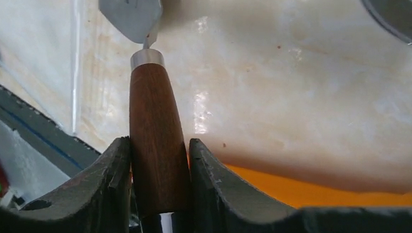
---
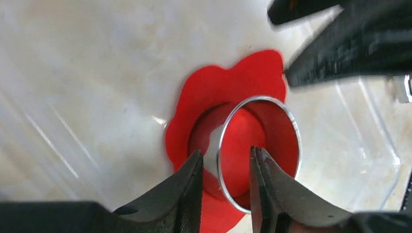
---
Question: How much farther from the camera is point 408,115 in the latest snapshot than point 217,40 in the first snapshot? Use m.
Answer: 0.158 m

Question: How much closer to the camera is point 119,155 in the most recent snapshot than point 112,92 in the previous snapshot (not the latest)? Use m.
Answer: 0.134 m

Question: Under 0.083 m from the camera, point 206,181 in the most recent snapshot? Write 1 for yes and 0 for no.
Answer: 0

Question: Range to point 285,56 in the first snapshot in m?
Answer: Around 0.176 m

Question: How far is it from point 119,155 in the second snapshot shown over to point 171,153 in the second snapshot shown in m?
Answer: Around 0.031 m

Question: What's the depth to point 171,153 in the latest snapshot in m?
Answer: Around 0.185 m

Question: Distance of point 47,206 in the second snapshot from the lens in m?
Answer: Around 0.036 m

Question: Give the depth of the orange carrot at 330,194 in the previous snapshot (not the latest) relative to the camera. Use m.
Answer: Around 0.185 m

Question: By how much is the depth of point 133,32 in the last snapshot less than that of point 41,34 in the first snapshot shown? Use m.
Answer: 0.151 m

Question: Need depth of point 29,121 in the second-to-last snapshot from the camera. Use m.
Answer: Around 0.513 m

